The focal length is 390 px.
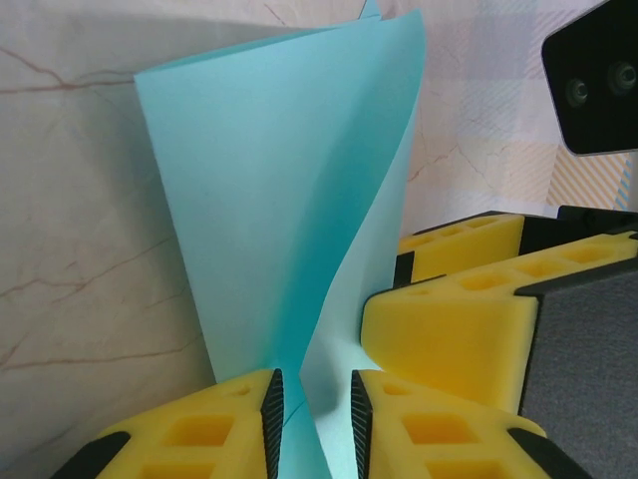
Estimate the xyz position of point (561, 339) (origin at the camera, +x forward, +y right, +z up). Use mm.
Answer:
(75, 48, -19)

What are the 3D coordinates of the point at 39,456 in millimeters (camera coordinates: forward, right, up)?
(61, -43, -34)

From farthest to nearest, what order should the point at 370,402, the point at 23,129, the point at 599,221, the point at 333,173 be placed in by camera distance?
the point at 599,221 > the point at 333,173 > the point at 370,402 > the point at 23,129

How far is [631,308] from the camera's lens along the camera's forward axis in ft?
0.245

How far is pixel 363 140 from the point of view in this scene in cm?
10.5

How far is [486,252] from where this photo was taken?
0.437ft

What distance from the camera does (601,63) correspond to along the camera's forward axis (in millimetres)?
117

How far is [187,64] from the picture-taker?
65mm

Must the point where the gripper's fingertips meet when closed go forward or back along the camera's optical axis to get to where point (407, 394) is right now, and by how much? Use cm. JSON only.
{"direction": "back", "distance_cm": 1.7}

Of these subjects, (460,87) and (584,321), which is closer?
(584,321)

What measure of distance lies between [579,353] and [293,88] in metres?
0.079

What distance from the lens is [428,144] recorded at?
0.516 feet

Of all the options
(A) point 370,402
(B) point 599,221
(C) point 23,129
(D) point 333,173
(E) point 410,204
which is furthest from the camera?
(E) point 410,204

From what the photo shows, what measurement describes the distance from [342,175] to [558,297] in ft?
0.183

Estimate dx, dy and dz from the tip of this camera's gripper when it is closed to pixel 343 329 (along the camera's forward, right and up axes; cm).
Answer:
(0.4, 0.7, 1.3)

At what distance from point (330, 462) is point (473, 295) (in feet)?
0.193

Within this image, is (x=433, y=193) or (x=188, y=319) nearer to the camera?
(x=188, y=319)

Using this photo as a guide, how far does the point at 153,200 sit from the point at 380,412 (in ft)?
0.177

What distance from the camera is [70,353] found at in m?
0.061

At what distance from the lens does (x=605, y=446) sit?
0.263 ft

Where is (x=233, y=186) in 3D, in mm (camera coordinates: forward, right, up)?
(78, -16, 11)

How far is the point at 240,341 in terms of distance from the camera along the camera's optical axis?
0.089 meters

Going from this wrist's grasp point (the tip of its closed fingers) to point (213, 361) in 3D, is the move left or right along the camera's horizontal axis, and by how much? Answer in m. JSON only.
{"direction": "left", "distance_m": 0.023}

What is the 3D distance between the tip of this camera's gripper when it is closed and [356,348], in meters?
0.015

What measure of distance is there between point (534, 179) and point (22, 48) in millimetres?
441

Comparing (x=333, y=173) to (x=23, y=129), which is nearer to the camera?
(x=23, y=129)

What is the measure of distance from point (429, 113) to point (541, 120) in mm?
270
